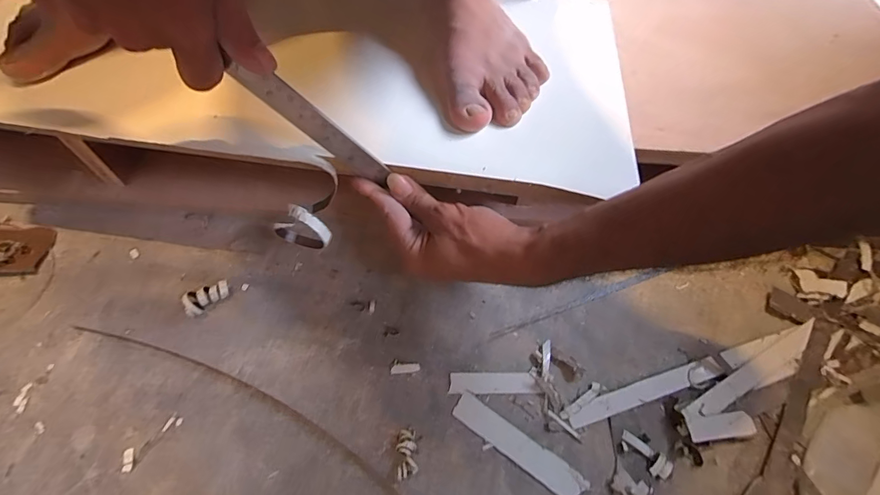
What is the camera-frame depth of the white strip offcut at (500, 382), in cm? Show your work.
Opposite edges: (449, 383), (536, 383)
Real size parallel to the image plane ≈ 8.4 cm
Apparent size = 536 − 449 = 87 px
Focal length ≈ 410 px
Depth = focal length × real size / apparent size = 410 × 8.4 / 87 = 39.6 cm
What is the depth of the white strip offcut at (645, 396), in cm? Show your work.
Opposite edges: (568, 419), (716, 363)
Real size parallel to the image plane ≈ 15.3 cm
Apparent size = √((716 − 568)² + (419 − 363)²) = 158 px
Depth = focal length × real size / apparent size = 410 × 15.3 / 158 = 39.7 cm
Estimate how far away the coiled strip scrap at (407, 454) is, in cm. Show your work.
Opposite edges: (405, 428), (407, 478)
Real size parallel to the image plane ≈ 4.3 cm
Apparent size = √((407 − 405)² + (478 − 428)²) = 50 px
Depth = focal length × real size / apparent size = 410 × 4.3 / 50 = 35.3 cm
